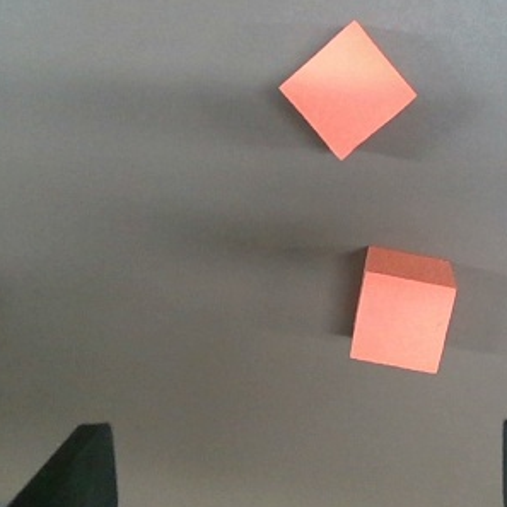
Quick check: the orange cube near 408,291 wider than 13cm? No.
